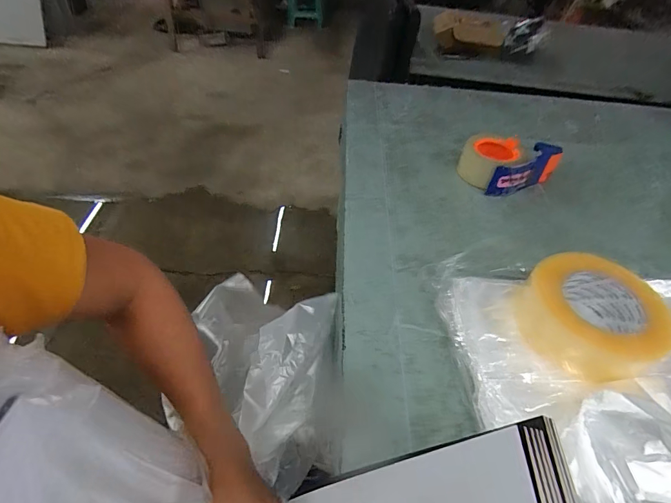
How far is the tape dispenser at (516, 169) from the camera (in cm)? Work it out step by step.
Opposite edges: (458, 160), (556, 167)
Real size ~ 17.0 cm
Size in pixels = sqrt((556 - 458)**2 + (167 - 160)**2) = 98 px
Focal length ~ 370 px
Distance = focal length * real size / size in pixels = 370 * 17.0 / 98 = 64.2 cm
